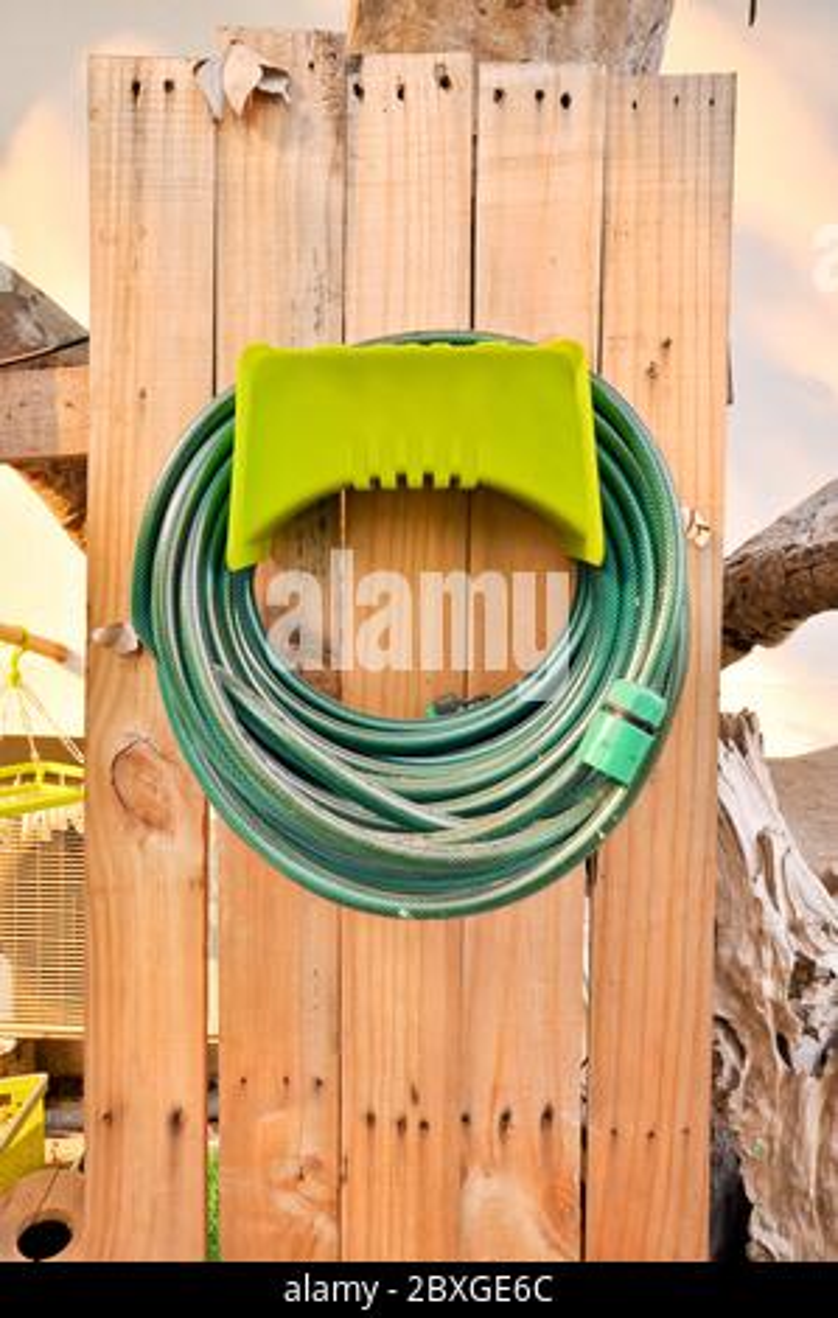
Query: Give the depth of the green plastic hose holder relative to the camera.
Result: 45.3 in
Query: Work out how far the green garden hose at pixel (x=419, y=772) is from the camera's viewpoint.
Result: 43.9 in
Query: What's the green garden hose at pixel (x=419, y=772)'s width?
Result: 16.0 in
